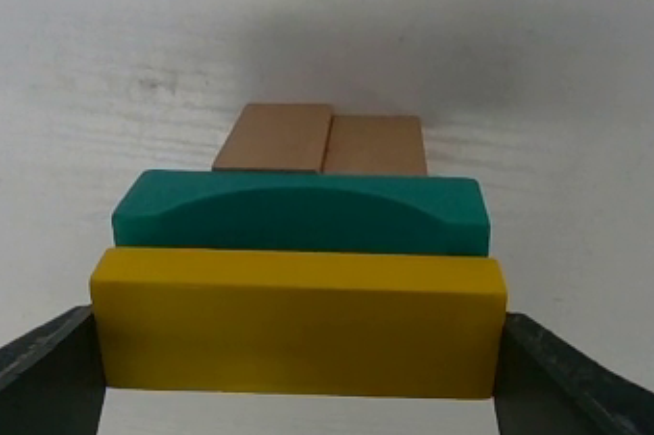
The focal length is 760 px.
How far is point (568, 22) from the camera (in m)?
0.20
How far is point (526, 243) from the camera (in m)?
0.23
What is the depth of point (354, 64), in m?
0.20
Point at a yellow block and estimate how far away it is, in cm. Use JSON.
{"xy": [322, 324], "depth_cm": 13.8}
